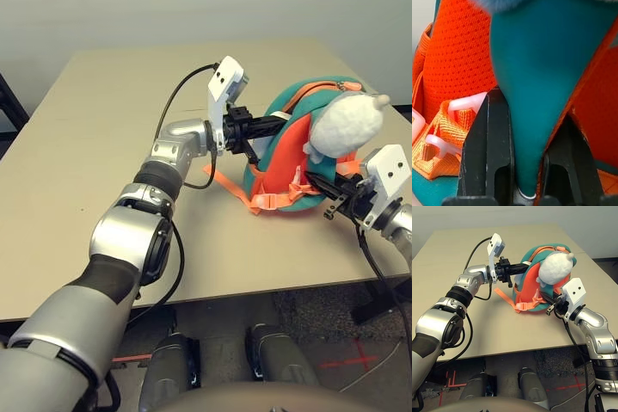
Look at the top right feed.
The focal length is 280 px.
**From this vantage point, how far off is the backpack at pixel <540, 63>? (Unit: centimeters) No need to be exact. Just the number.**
8

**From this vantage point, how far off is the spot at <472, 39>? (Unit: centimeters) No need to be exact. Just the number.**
13

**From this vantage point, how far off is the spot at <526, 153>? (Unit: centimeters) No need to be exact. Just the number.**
9

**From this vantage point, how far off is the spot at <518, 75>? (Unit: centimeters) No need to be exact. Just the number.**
9

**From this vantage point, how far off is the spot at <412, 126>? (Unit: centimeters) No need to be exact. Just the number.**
14

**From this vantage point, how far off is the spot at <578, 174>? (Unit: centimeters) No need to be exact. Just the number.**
8

